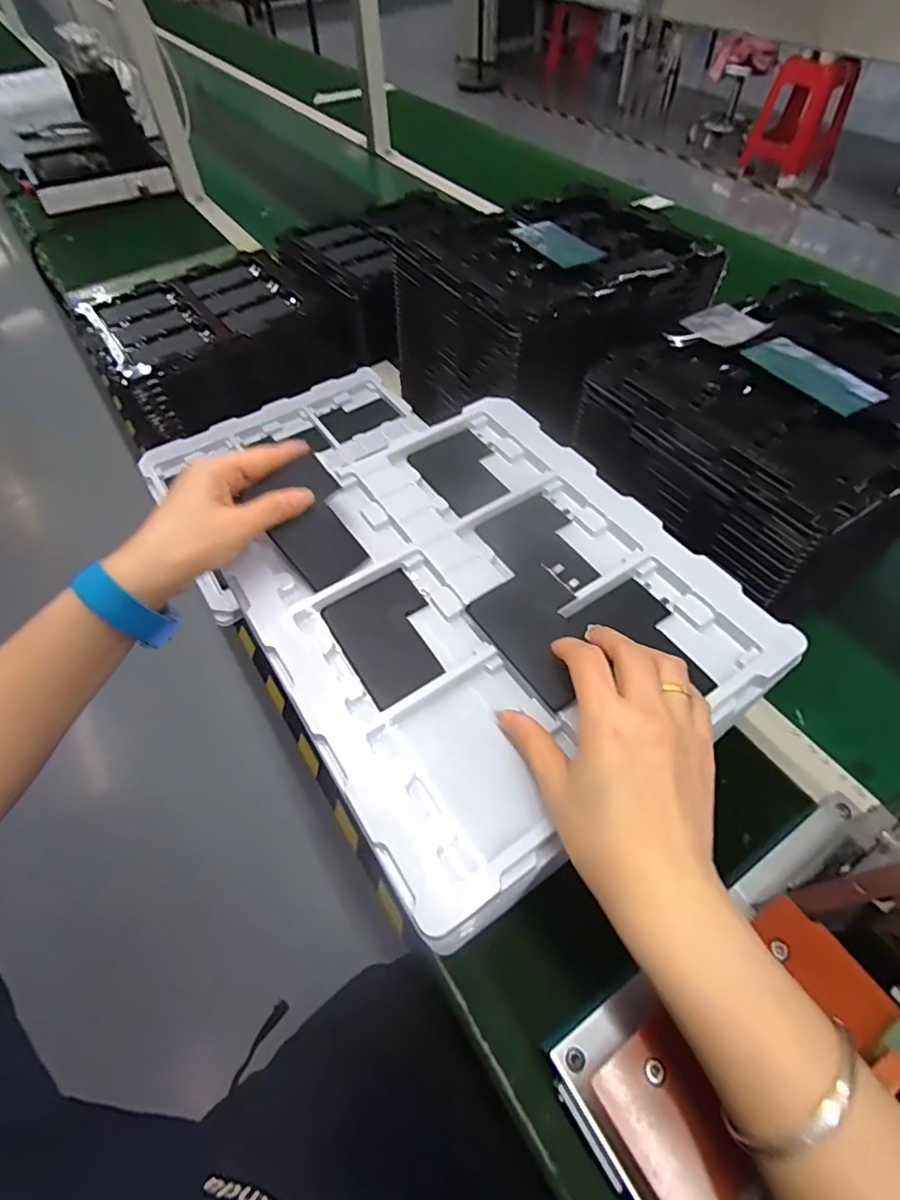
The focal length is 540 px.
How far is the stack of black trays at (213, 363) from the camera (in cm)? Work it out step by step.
Endpoints: (105, 382), (326, 301)
Physical size ~ 31.9 cm
Size in pixels = sqrt((326 - 105)**2 + (382 - 301)**2) = 235 px
Distance = focal length * physical size / size in pixels = 540 * 31.9 / 235 = 73.3 cm
